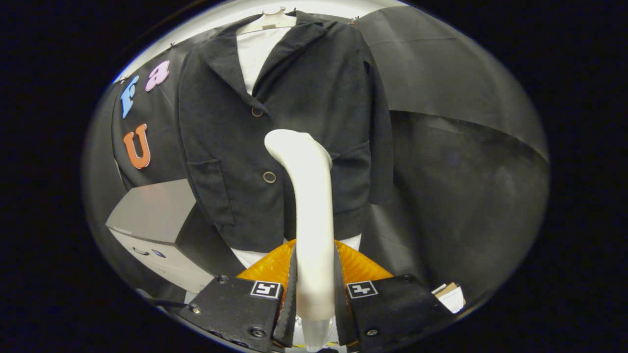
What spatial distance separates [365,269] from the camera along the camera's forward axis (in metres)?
0.087

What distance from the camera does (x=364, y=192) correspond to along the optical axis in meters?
0.271

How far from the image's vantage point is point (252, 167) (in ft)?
0.781

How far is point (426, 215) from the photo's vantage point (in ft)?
1.612

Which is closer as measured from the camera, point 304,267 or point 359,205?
point 304,267

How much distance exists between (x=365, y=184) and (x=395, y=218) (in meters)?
0.562

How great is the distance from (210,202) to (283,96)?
254 millimetres

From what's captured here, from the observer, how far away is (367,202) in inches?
11.33

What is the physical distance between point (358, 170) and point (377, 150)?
5.2cm

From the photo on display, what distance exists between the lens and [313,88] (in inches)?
7.47

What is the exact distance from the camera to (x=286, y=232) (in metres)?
0.293

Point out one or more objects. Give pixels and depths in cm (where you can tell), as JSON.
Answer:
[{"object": "white boxy appliance", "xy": [152, 225]}, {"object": "white mannequin torso", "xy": [255, 49]}, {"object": "white garment steamer", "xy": [309, 196], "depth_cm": 13.0}, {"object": "black jacket", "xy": [294, 122], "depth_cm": 21.1}]

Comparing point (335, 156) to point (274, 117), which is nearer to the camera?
point (274, 117)

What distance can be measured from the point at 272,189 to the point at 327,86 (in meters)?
0.207

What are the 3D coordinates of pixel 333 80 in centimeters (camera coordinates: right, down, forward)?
(2.2, -16.7, 18.5)

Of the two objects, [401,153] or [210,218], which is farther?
[401,153]

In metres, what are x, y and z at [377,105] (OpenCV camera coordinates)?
(0.094, -0.136, 0.212)

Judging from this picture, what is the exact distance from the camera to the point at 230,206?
0.859ft
